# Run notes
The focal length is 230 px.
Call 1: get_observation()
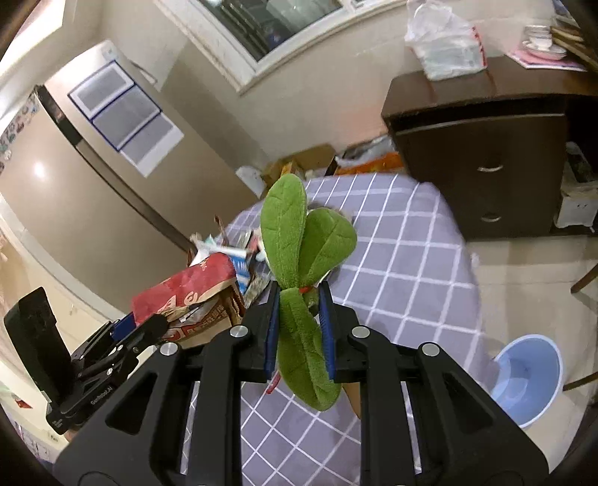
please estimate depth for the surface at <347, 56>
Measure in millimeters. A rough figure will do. 774 mm.
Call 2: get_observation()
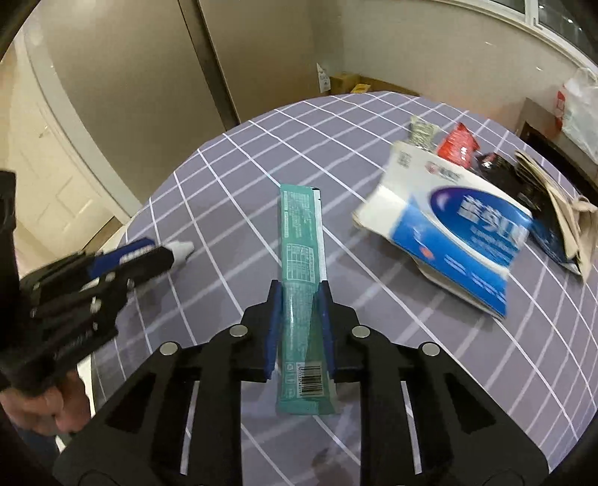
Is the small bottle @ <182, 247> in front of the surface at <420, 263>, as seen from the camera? No.
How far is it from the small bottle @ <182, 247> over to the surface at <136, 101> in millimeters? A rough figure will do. 638 mm.
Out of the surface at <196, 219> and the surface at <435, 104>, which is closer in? The surface at <196, 219>.
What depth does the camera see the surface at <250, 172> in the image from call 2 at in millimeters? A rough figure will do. 203 mm.
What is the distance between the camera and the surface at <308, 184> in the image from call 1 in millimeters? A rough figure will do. 414 mm.
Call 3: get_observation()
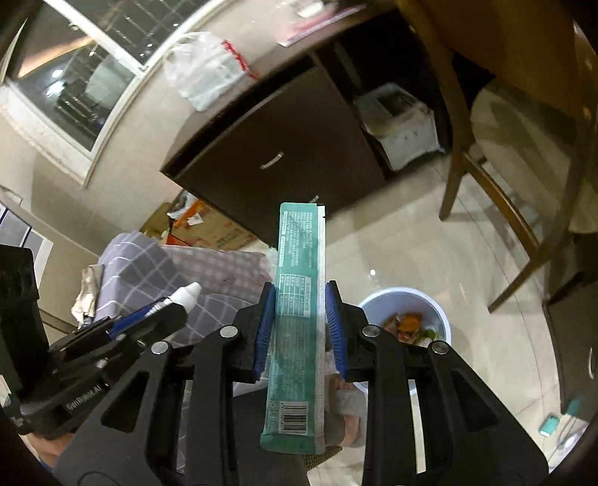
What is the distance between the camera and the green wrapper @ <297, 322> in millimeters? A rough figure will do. 114 mm.
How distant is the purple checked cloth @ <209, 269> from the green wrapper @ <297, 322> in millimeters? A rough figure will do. 335 mm.
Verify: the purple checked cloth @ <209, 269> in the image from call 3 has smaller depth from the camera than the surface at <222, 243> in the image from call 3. Yes.
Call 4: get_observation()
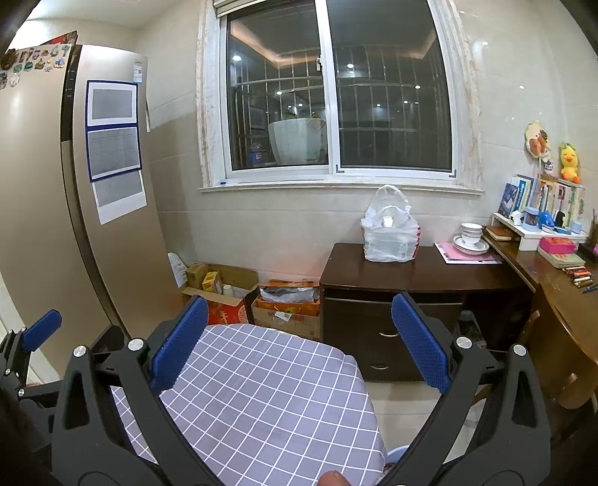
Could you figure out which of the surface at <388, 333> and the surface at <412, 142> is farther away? The surface at <412, 142>.
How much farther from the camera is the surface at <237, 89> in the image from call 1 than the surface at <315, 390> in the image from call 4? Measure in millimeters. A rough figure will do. 771 mm.
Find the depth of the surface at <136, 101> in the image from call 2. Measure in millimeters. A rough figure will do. 467 mm.
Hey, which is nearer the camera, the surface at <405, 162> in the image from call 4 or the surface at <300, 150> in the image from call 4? The surface at <405, 162> in the image from call 4.
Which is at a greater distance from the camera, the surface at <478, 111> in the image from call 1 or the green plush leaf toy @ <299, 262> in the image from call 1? The surface at <478, 111> in the image from call 1.
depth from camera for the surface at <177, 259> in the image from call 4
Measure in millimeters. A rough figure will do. 1554 mm.
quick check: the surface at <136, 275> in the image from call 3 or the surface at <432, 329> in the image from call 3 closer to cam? The surface at <136, 275> in the image from call 3.
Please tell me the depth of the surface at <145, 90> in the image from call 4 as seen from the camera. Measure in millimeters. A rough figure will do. 818 mm.
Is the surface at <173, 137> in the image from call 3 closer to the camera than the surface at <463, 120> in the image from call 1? No.
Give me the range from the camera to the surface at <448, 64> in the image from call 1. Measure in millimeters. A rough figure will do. 465 mm.
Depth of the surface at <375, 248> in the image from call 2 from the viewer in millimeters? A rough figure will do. 140 mm.
